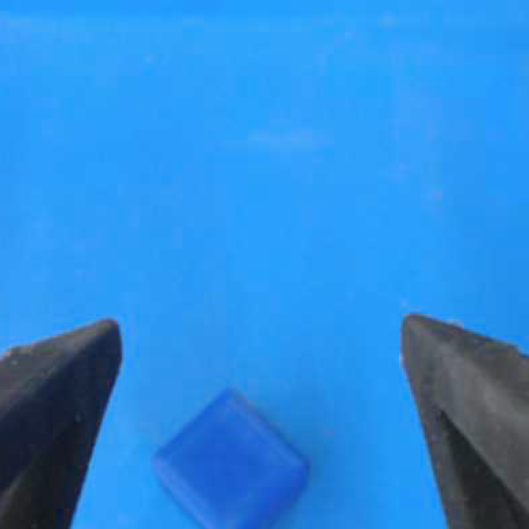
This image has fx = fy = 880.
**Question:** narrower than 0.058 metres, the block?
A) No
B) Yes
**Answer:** B) Yes

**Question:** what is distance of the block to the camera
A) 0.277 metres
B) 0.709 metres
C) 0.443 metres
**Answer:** A) 0.277 metres

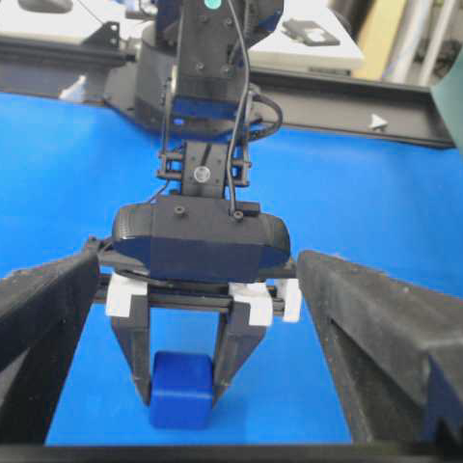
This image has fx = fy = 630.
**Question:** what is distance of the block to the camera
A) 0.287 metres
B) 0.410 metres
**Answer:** B) 0.410 metres

